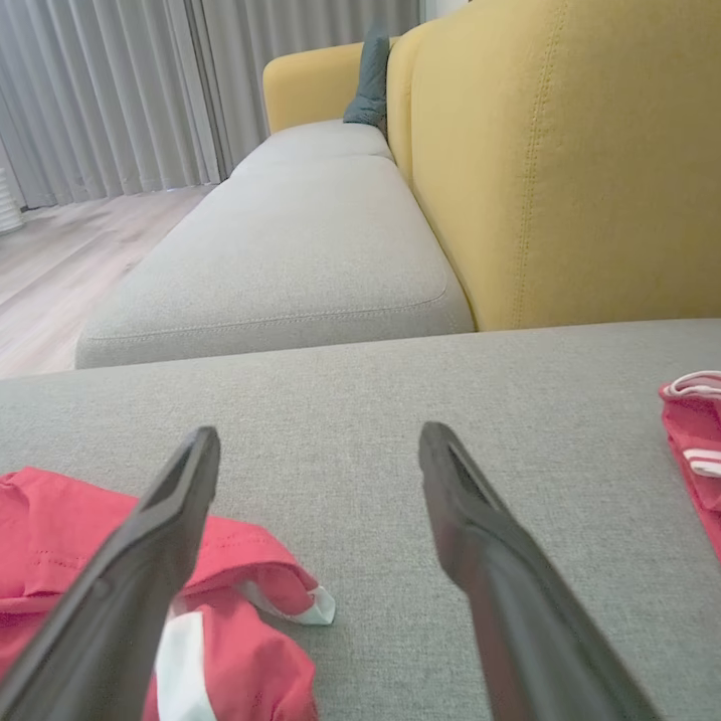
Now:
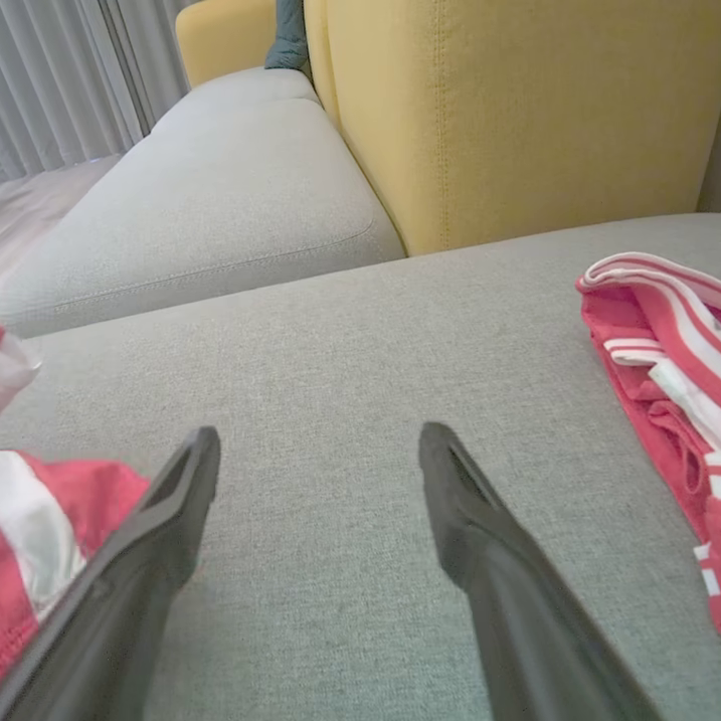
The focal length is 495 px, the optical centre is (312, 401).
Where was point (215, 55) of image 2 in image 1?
[297, 105]
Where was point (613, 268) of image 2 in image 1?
[698, 384]
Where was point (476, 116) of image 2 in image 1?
[561, 207]
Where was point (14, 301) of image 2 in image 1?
[105, 327]
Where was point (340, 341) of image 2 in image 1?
[423, 412]
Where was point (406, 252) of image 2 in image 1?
[476, 322]
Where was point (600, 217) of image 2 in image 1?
[673, 310]
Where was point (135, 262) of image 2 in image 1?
[219, 304]
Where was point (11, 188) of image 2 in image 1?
[91, 207]
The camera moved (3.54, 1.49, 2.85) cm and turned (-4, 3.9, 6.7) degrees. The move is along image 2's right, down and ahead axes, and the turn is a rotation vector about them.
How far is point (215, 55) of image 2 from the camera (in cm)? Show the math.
In image 1: (297, 105)
Lens distortion: small
Corrected for the turn = (297, 105) rotated by (4, -3.9, -6.7) degrees = (223, 60)
Shift in x = 223 - 215 = 8 px, too small to triangulate
Depth by eye ≈ 238.4 cm
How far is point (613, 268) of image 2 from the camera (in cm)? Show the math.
In image 1: (698, 384)
Lens distortion: too large to triangulate
Depth by eye ≈ 23.8 cm
